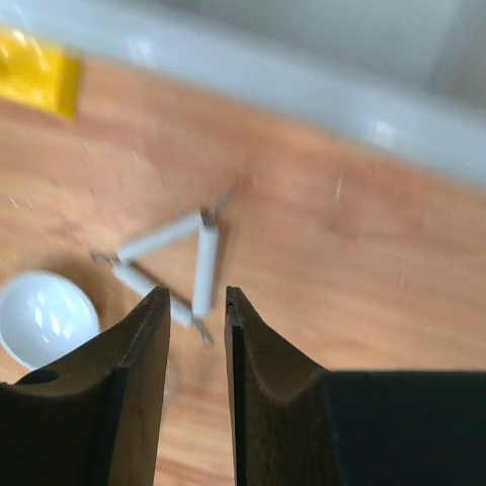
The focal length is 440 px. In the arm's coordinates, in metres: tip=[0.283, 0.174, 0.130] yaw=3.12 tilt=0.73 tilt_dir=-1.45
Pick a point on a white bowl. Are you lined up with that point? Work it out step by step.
White bowl: at (44, 313)
Going straight down, the gripper lands at: (229, 248)
Gap right in the image ~ -0.110 m
Gap up in the image ~ -0.040 m
Image right, in the arm's axes = (cos(yaw), sin(yaw)) = (cos(3.12), sin(3.12)) = (-1.000, 0.022)
Image up, in the arm's axes = (-sin(yaw), cos(yaw)) = (-0.022, -1.000)
Move = gap right * image right + gap up * image up = -0.110 * (-1.000, 0.022) + (-0.040) * (-0.022, -1.000) = (0.111, 0.038) m
Target = tip + move = (0.283, 0.174) + (0.111, 0.038) = (0.394, 0.212) m
Length of the move = sqrt(0.111**2 + 0.038**2) = 0.117 m
Lined up (within 0.02 m)? 0.117 >= 0.02, so no
